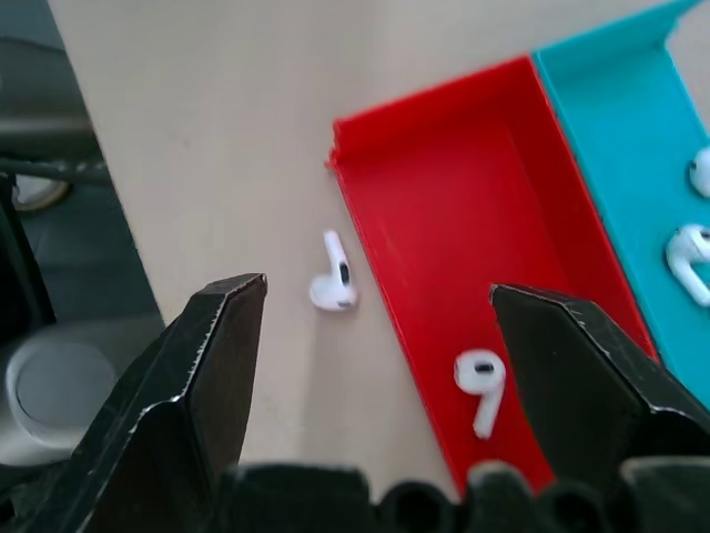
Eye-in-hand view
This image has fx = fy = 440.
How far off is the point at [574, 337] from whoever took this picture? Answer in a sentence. Along the camera's viewing axis, the point at [574, 337] is 0.071 metres out.
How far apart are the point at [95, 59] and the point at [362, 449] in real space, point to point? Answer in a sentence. The 3D distance between the point at [95, 59] and the point at [362, 449] comes to 0.183 metres.
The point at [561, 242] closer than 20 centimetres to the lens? Yes
